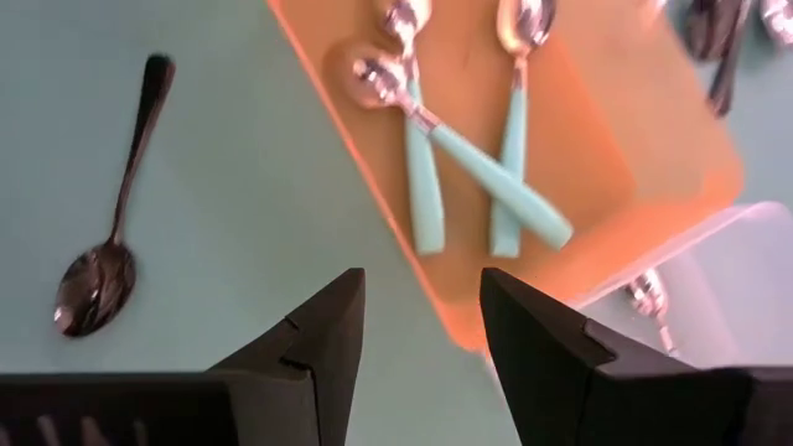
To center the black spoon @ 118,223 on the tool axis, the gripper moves 0.18 m left and 0.03 m down.
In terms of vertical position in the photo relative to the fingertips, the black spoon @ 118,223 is further up.
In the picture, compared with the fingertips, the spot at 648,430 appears lower.
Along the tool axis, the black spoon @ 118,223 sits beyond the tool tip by 0.13 m.
